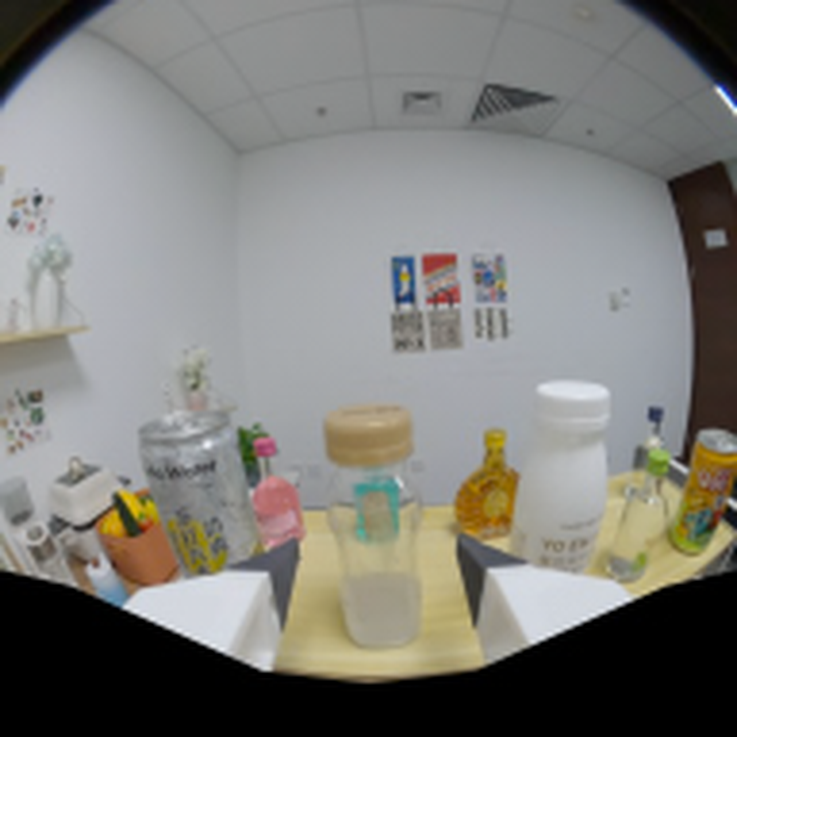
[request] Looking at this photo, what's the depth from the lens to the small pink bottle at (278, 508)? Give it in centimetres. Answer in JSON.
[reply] {"estimate_cm": 25.6}
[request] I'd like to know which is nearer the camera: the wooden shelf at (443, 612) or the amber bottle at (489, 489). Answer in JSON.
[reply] {"estimate": "wooden shelf"}
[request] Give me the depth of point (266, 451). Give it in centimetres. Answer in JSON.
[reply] {"estimate_cm": 26.0}
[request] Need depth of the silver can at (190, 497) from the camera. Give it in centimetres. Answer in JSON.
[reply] {"estimate_cm": 13.1}
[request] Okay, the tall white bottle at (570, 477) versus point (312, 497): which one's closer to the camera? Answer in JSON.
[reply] {"estimate": "tall white bottle at (570, 477)"}
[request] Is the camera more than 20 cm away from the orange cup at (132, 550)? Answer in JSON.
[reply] {"estimate": true}
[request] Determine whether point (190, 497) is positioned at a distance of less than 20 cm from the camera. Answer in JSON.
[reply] {"estimate": true}
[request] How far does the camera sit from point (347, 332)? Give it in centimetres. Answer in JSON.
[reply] {"estimate_cm": 195.9}
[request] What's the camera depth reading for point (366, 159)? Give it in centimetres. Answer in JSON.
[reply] {"estimate_cm": 181.9}
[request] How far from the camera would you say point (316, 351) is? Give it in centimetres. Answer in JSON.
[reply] {"estimate_cm": 198.4}
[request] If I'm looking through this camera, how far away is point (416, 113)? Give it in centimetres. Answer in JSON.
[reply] {"estimate_cm": 158.5}
